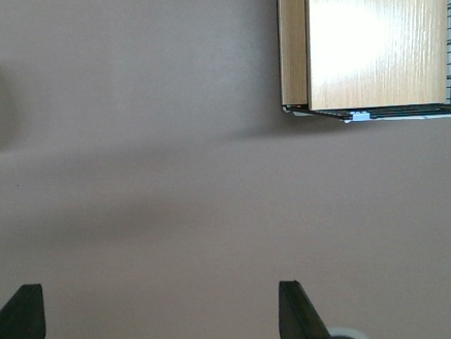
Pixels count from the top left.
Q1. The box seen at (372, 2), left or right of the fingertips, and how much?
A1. From here, 8.4 in right.

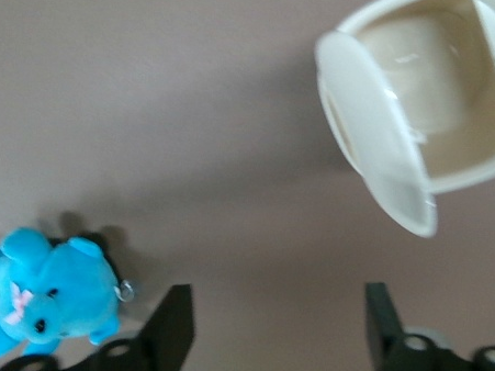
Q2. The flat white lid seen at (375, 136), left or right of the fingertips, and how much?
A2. From here, 1.9 in right.

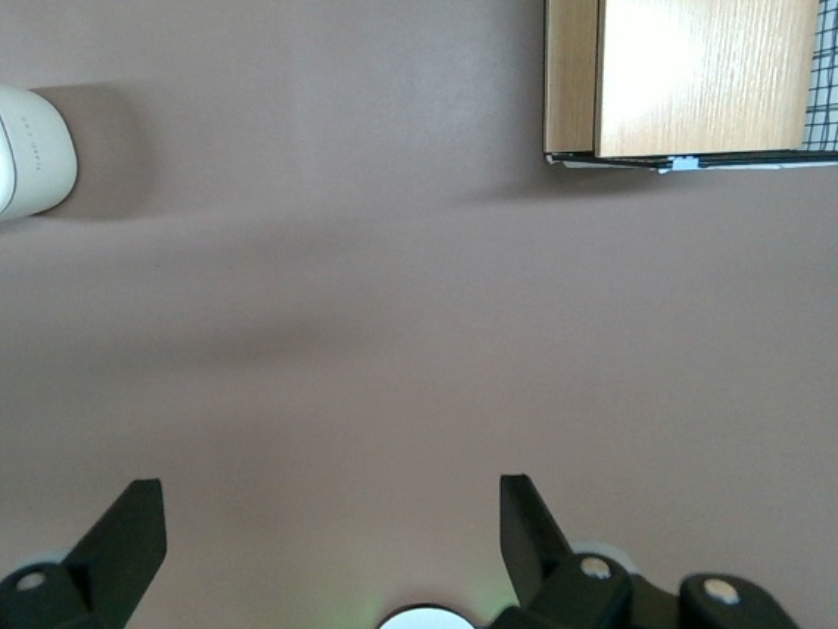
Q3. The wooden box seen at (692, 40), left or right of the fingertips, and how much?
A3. From here, 9.7 in right.

